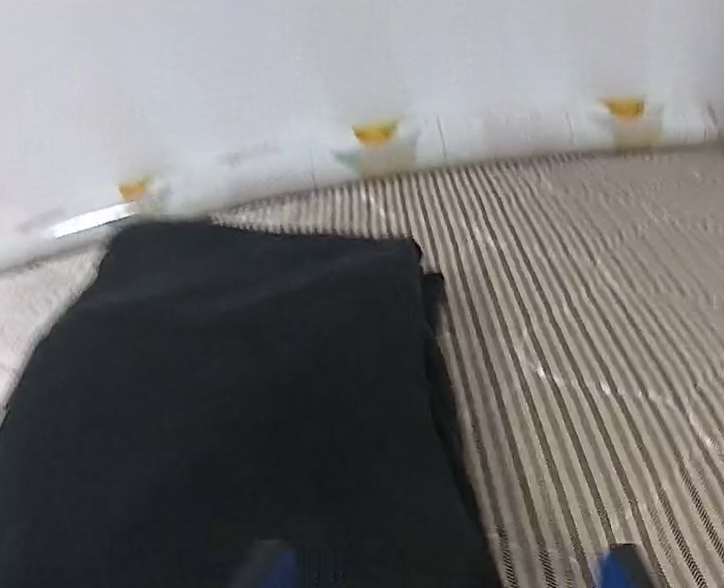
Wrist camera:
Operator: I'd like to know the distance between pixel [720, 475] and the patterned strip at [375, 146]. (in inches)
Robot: 17 in
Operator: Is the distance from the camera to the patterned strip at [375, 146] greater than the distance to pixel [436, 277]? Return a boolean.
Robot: true
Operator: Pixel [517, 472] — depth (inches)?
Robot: 11 in
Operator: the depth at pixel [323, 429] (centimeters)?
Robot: 25 cm
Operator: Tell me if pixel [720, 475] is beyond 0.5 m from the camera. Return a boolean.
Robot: false
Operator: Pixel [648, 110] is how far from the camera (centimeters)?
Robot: 56 cm
